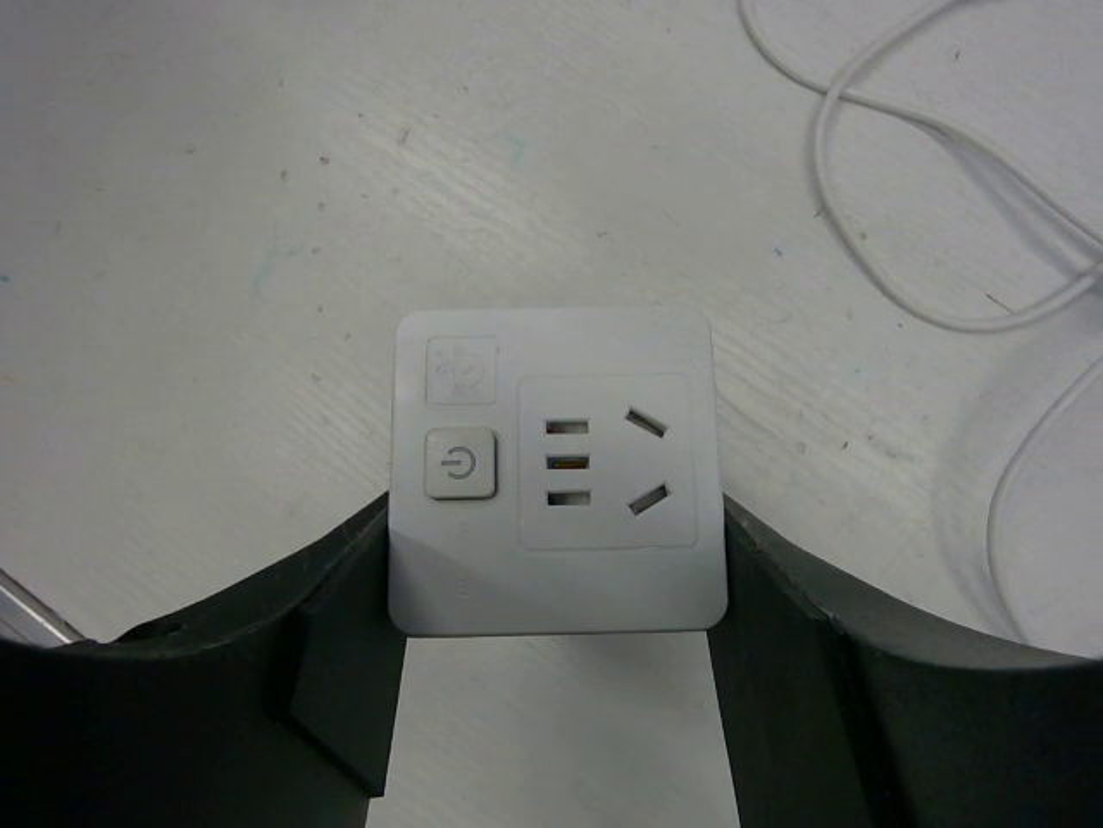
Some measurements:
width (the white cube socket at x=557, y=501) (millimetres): 56
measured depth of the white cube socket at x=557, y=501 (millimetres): 118
